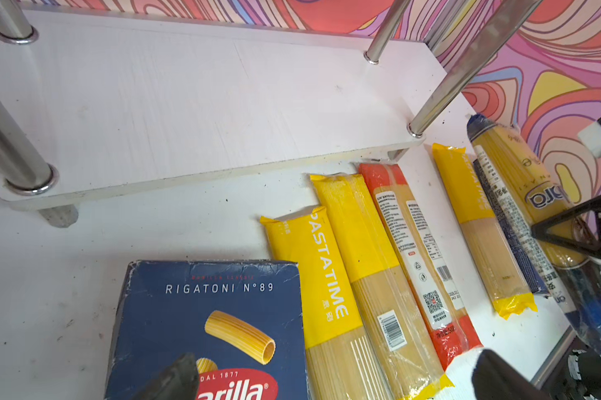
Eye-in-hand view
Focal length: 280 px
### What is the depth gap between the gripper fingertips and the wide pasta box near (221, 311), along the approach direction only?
114 millimeters

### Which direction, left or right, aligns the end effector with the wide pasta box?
Left

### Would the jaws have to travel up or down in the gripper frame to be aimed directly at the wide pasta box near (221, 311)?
Down

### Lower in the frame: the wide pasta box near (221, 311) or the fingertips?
The fingertips

